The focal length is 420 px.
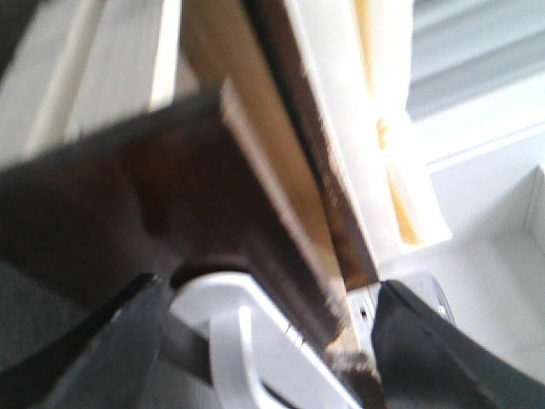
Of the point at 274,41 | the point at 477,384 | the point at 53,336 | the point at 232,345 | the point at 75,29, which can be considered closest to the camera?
the point at 477,384

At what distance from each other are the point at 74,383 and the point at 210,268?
0.08 metres

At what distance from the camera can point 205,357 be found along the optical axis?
16.0 centimetres

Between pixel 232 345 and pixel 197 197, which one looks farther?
pixel 232 345

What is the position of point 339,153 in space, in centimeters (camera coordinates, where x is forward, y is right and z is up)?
(27.6, 4.4, 2.2)

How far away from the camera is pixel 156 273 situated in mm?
140

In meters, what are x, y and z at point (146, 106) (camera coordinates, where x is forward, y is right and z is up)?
(0.123, -0.037, 0.024)

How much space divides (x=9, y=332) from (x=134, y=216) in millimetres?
193

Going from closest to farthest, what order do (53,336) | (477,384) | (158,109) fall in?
1. (477,384)
2. (158,109)
3. (53,336)

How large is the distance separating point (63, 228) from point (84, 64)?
75mm

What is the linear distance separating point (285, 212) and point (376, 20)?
13.2cm

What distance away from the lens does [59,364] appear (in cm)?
6.9

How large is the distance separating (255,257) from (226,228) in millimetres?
18

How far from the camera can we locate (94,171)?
0.11 m

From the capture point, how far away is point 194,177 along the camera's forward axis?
11.2cm

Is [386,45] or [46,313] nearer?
[386,45]

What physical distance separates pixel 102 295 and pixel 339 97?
16.4cm

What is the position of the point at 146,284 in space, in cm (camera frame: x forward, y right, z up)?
(10.1, -3.0, -2.3)

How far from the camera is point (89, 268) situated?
135 millimetres

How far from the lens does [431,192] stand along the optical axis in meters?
0.34

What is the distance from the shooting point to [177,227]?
125 mm

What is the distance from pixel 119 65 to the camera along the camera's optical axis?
0.14 m
